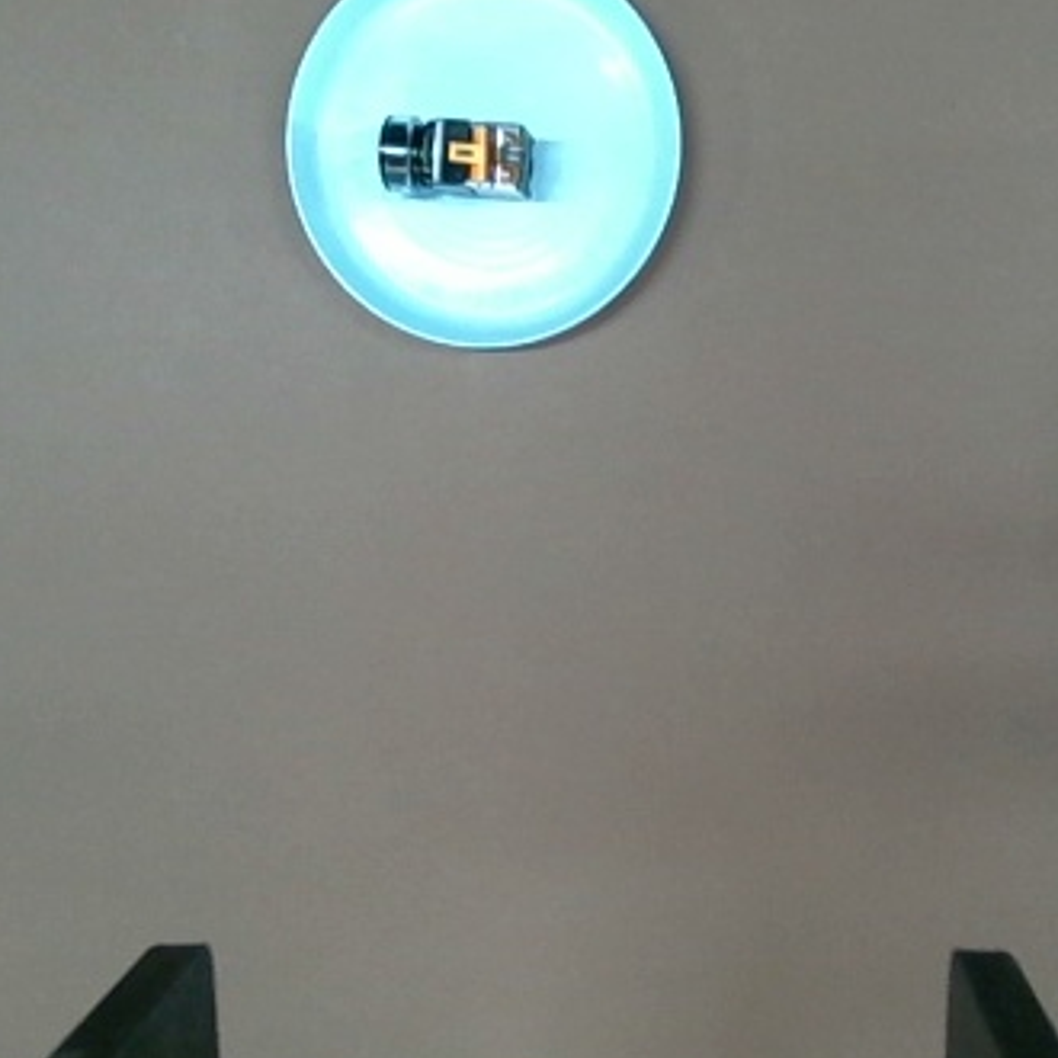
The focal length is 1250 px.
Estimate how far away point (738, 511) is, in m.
0.61
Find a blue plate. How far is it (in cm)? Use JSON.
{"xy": [504, 30], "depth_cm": 57.7}
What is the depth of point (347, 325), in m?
0.61
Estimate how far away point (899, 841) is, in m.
0.63
